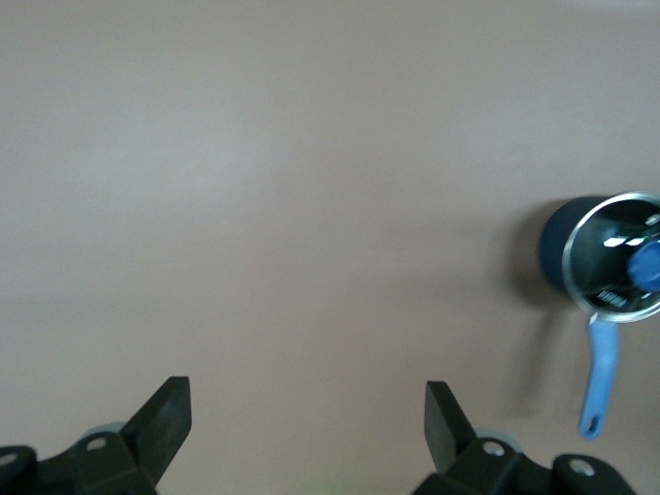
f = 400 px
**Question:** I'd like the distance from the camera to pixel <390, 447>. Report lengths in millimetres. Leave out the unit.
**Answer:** 657

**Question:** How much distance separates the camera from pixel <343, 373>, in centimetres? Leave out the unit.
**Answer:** 63.7

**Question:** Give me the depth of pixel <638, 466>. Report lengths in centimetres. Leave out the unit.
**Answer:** 66.3

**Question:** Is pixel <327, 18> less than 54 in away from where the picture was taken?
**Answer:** Yep

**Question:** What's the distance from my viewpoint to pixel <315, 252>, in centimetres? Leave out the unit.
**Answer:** 60.8

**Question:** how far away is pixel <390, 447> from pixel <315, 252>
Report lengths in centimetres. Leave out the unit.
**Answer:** 34.8

